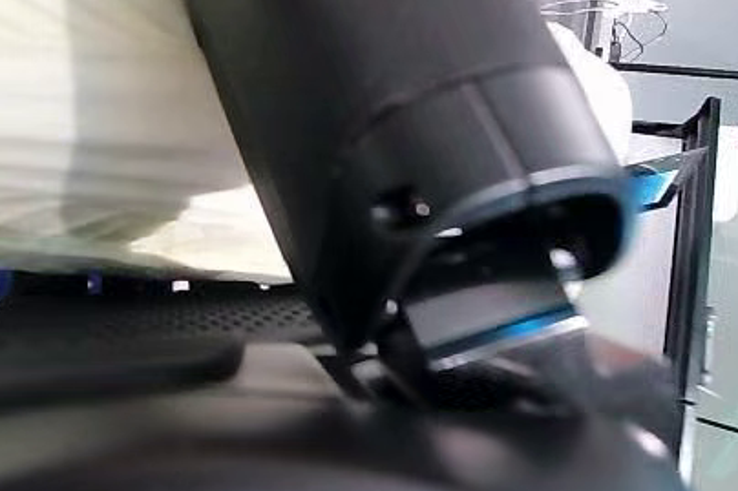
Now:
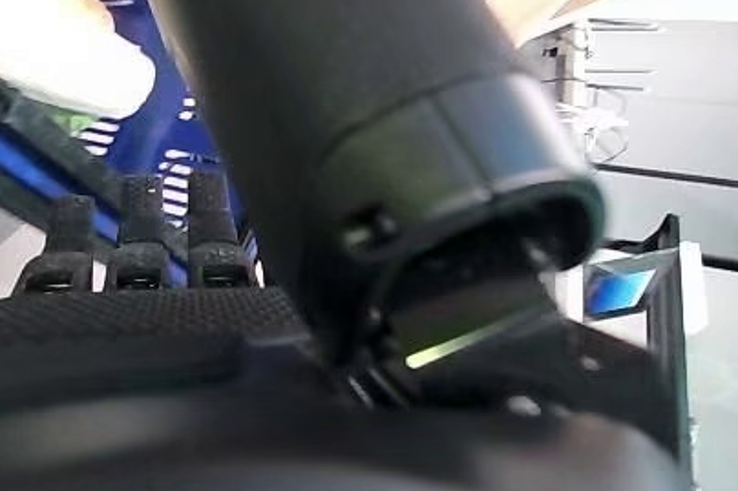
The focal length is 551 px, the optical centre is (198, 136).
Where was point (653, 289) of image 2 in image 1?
[686, 173]
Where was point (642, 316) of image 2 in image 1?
[673, 205]
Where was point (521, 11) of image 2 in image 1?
hidden
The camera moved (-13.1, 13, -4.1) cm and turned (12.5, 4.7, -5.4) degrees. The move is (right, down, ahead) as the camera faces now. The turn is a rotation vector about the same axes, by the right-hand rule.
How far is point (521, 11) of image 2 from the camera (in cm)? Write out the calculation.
Same point in image 1: hidden, so can't triangulate
Estimated depth ≈ 52.5 cm
